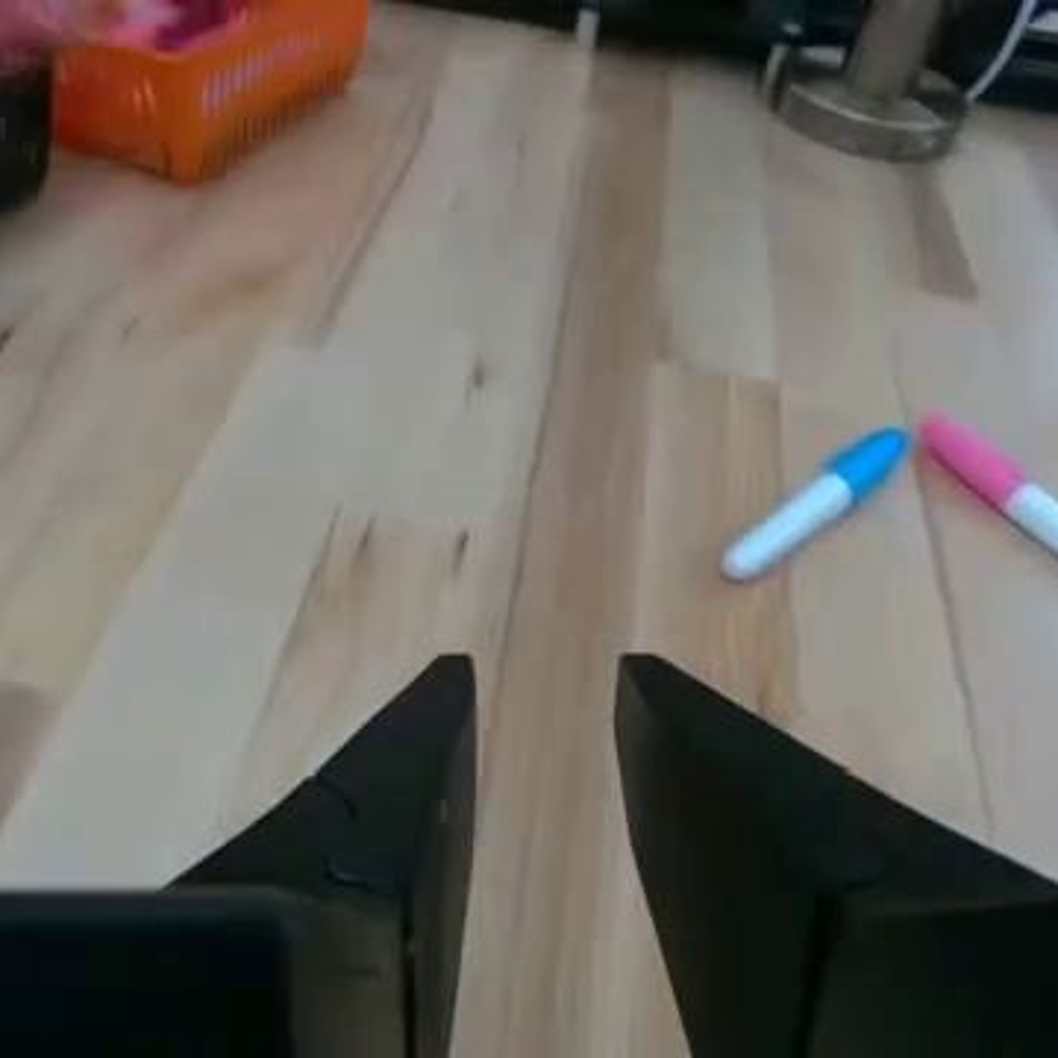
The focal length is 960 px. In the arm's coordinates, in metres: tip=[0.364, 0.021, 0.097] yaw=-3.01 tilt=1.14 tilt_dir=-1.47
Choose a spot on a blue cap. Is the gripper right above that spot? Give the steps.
Blue cap: pixel (862, 465)
Spot straight below the gripper: (493, 1027)
Error right in the image ≈ 0.116 m
Error up in the image ≈ 0.159 m
Image right, in the arm's axes = (cos(yaw), sin(yaw)) = (cos(-3.01), sin(-3.01)) = (-0.991, -0.131)
Image up, in the arm's axes = (-sin(yaw), cos(yaw)) = (0.131, -0.991)
Move = error right · image right + error up · image up = 0.116 · (-0.991, -0.131) + 0.159 · (0.131, -0.991) = (-0.094, -0.173) m
Goal = tip + move = (0.364, 0.021) + (-0.094, -0.173) = (0.270, -0.152) m
Length of the move = √((-0.094)² + (-0.173)²) = 0.197 m
Lined up (within 0.02 m)? 0.197 ≥ 0.02, so no
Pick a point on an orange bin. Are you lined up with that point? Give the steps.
Orange bin: pixel (171, 113)
Spot straight below the gripper: (493, 1027)
Error right in the image ≈ -0.120 m
Error up in the image ≈ 0.304 m
Image right, in the arm's axes = (cos(yaw), sin(yaw)) = (cos(-3.01), sin(-3.01)) = (-0.991, -0.131)
Image up, in the arm's axes = (-sin(yaw), cos(yaw)) = (0.131, -0.991)
Move = error right · image right + error up · image up = -0.120 · (-0.991, -0.131) + 0.304 · (0.131, -0.991) = (0.159, -0.286) m
Goal = tip + move = (0.364, 0.021) + (0.159, -0.286) = (0.523, -0.265) m
Length of the move = √(0.159² + (-0.286)²) = 0.327 m
Lined up (within 0.02 m)? 0.327 ≥ 0.02, so no
